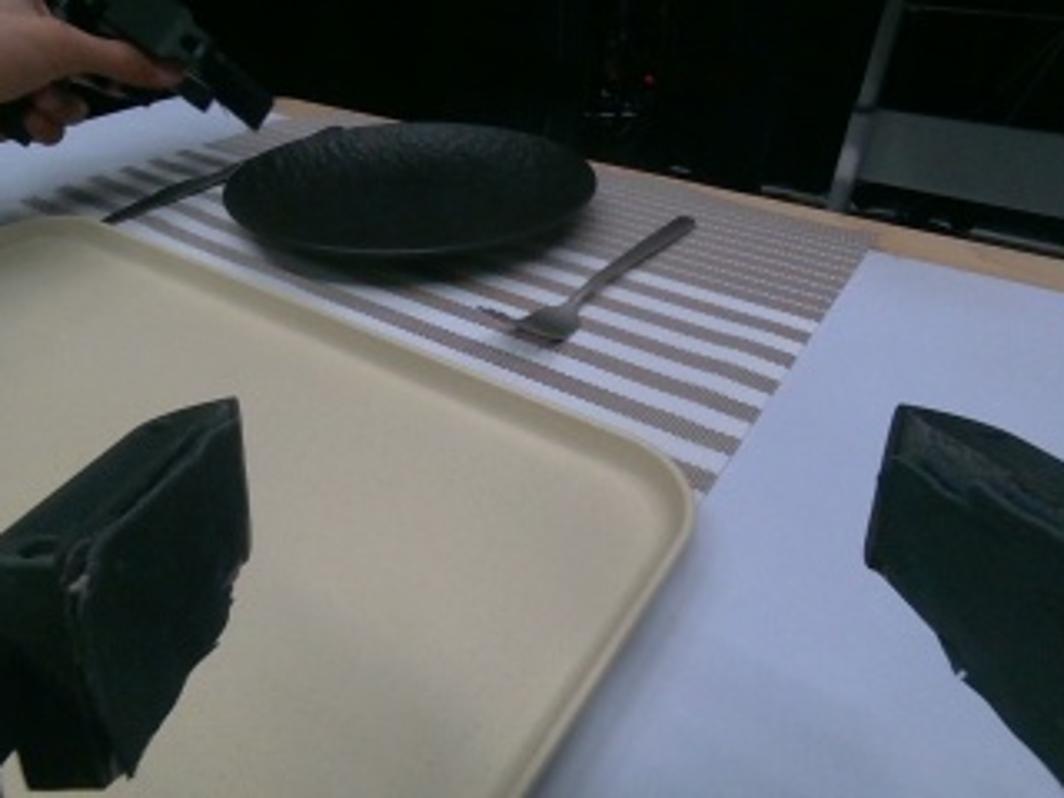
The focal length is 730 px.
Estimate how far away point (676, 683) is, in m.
0.181
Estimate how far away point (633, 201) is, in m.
0.443
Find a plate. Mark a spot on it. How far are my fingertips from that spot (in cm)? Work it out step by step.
Where the fingertips would meet: pixel (541, 440), depth ≈ 11.2 cm
Plate: pixel (413, 181), depth ≈ 44.4 cm
Ahead = object depth - fingertip depth = 44.4 - 11.2 = 33.2 cm
Right of the fingertips ≈ -5.2 cm
Down from the fingertips ≈ -14.0 cm
Distance = √(ahead² + right² + down²) = √(33.2² + (-5.2)² + (-14.0)²) = 36.4 cm
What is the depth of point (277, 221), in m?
0.383
